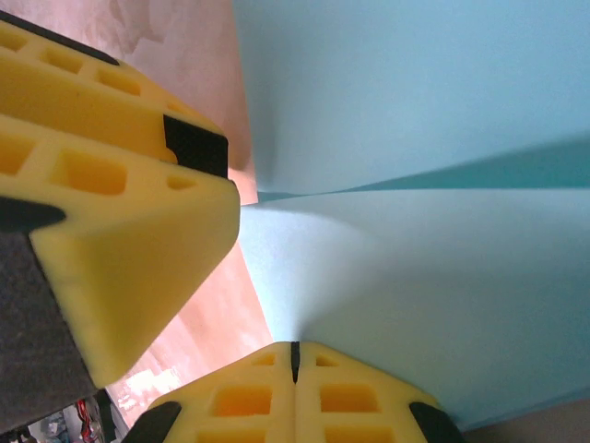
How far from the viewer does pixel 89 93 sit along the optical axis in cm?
7.5

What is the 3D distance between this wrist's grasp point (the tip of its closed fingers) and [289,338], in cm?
0.7

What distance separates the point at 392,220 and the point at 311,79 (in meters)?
0.033

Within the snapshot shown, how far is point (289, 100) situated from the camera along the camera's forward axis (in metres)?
0.079

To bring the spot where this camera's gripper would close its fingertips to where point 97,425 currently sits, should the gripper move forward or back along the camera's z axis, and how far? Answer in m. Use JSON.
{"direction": "forward", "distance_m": 0.244}

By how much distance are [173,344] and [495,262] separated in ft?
0.493

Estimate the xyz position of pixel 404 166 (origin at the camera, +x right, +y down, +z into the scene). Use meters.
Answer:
(0.019, -0.010, 0.063)

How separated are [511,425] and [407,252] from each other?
0.032 m

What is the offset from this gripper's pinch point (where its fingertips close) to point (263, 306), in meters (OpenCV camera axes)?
(-0.010, -0.012, 0.011)

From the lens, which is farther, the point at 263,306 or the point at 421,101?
the point at 263,306

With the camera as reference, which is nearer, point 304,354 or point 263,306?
point 304,354

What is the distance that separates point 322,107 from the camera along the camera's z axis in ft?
0.241

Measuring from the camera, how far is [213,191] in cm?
6.7

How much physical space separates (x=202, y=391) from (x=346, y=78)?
64 mm

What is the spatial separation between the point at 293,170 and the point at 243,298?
0.158ft

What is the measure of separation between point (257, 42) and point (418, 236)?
5.7 centimetres

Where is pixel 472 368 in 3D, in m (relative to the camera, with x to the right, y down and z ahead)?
(0.030, 0.024, 0.061)

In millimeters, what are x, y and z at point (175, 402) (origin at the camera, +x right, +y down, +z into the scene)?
(-21, 31, 63)

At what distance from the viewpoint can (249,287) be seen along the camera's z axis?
0.355ft

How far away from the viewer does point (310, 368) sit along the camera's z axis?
7.6cm

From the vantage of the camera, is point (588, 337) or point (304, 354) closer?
point (588, 337)

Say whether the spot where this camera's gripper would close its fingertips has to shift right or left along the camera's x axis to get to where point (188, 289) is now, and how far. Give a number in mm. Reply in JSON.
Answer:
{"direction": "left", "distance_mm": 21}

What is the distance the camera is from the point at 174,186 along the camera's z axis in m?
0.065

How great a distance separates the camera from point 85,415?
0.373 metres

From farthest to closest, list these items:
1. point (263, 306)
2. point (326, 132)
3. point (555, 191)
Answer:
point (263, 306) → point (326, 132) → point (555, 191)

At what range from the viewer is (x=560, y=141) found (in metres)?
0.046

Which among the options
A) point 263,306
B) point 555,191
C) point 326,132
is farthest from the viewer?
point 263,306
